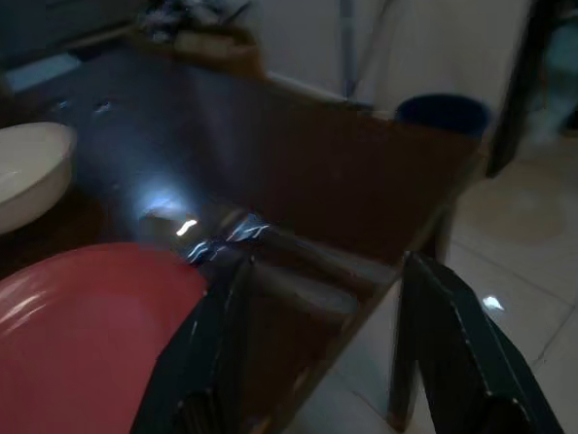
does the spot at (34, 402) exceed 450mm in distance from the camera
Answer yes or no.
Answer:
No.
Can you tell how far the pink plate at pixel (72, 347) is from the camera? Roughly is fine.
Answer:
The depth is 259mm.
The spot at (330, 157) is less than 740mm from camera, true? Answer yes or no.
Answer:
Yes.
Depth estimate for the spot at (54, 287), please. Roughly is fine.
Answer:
It's about 292mm away.
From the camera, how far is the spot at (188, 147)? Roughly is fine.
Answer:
Close to 448mm.
